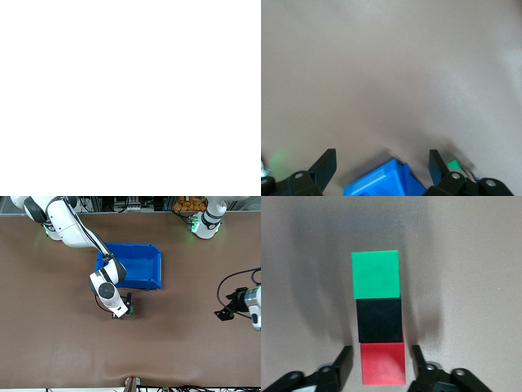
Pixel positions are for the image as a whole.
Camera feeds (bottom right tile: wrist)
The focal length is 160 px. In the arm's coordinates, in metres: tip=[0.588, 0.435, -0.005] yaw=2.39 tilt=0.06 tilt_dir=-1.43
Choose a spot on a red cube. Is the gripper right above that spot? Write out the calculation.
Red cube: pixel (383, 363)
Where the gripper would land: (382, 352)
Error right in the image ~ 0.006 m
Error up in the image ~ 0.013 m (measured parallel to the ground, though from here the point appears below the landing spot)
Image right, in the arm's axes = (cos(yaw), sin(yaw)) = (cos(2.39), sin(2.39)) = (-0.731, 0.683)
Image up, in the arm's axes = (-sin(yaw), cos(yaw)) = (-0.683, -0.731)
Move = error right * image right + error up * image up = 0.006 * (-0.731, 0.683) + 0.013 * (-0.683, -0.731) = (-0.013, -0.005) m
Goal = tip + move = (0.588, 0.435) + (-0.013, -0.005) = (0.575, 0.430) m
Length of the move = sqrt((-0.013)**2 + (-0.005)**2) = 0.014 m
Lined up (within 0.02 m)? 0.014 < 0.02, so yes
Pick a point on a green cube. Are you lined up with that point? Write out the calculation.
Green cube: pixel (375, 274)
Where the gripper would land: (382, 352)
Error right in the image ~ 0.003 m
Error up in the image ~ 0.078 m
Image right, in the arm's axes = (cos(yaw), sin(yaw)) = (cos(2.39), sin(2.39)) = (-0.731, 0.683)
Image up, in the arm's axes = (-sin(yaw), cos(yaw)) = (-0.683, -0.731)
Move = error right * image right + error up * image up = 0.003 * (-0.731, 0.683) + 0.078 * (-0.683, -0.731) = (-0.055, -0.055) m
Goal = tip + move = (0.588, 0.435) + (-0.055, -0.055) = (0.533, 0.380) m
Length of the move = sqrt((-0.055)**2 + (-0.055)**2) = 0.078 m
Lined up (within 0.02 m)? 0.078 >= 0.02, so no
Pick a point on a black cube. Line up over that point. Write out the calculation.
Black cube: pixel (379, 319)
Where the gripper would land: (382, 352)
Error right in the image ~ 0.004 m
Error up in the image ~ 0.045 m
Image right, in the arm's axes = (cos(yaw), sin(yaw)) = (cos(2.39), sin(2.39)) = (-0.731, 0.683)
Image up, in the arm's axes = (-sin(yaw), cos(yaw)) = (-0.683, -0.731)
Move = error right * image right + error up * image up = 0.004 * (-0.731, 0.683) + 0.045 * (-0.683, -0.731) = (-0.034, -0.030) m
Goal = tip + move = (0.588, 0.435) + (-0.034, -0.030) = (0.554, 0.405) m
Length of the move = sqrt((-0.034)**2 + (-0.030)**2) = 0.045 m
Lined up already (within 0.02 m)? 0.045 >= 0.02, so no
